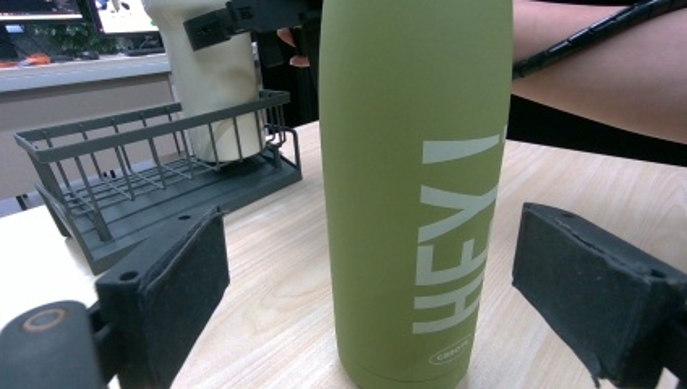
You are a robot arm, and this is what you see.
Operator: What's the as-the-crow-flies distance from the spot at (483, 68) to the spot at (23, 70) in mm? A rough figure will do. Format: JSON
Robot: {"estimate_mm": 1627}
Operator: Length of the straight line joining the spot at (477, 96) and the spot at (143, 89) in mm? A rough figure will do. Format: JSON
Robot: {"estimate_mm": 1675}
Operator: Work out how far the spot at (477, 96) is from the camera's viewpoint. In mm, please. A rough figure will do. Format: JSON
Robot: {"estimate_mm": 102}
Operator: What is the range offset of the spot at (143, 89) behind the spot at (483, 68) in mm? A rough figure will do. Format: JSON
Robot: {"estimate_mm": 1371}
